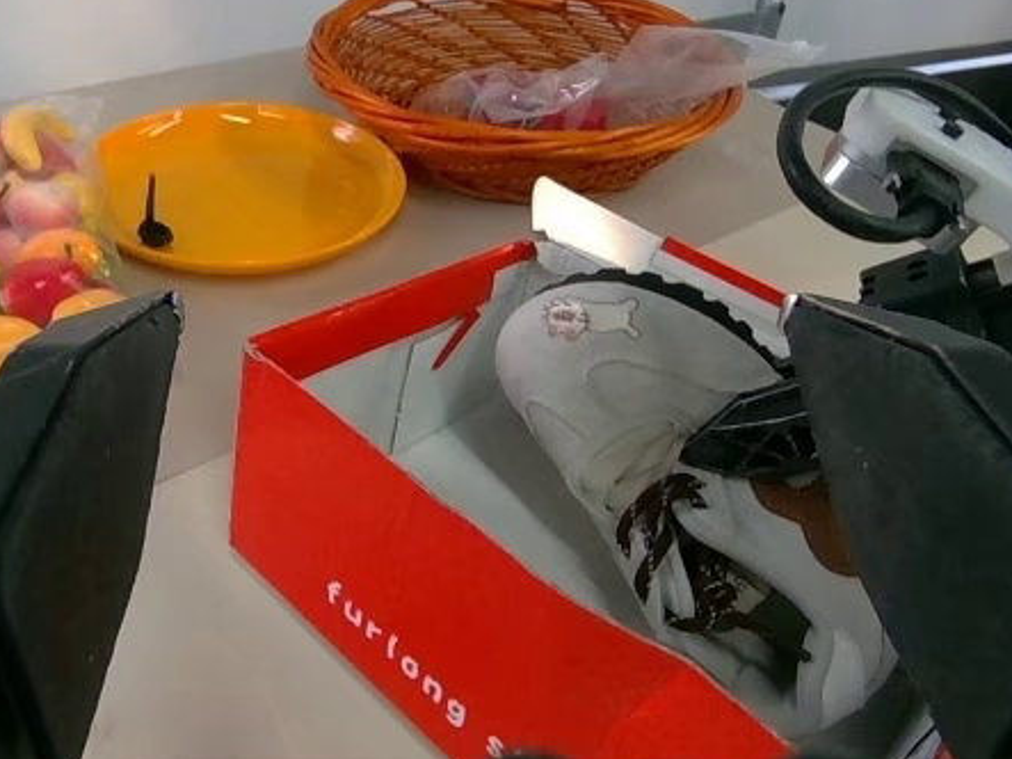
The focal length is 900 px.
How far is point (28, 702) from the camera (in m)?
0.065
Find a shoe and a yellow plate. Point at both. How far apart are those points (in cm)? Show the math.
Shoe: at (617, 364), depth ≈ 27.4 cm
Yellow plate: at (266, 186), depth ≈ 48.8 cm
Offset in the image plane ≈ 16.1 cm
Depth offset = 48.8 − 27.4 = 21.4 cm
Distance = √(offset in the image plane² + depth offset²) = √(16.1² + 21.4²) = 26.8 cm
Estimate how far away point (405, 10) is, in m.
0.597
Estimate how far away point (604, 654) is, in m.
0.192
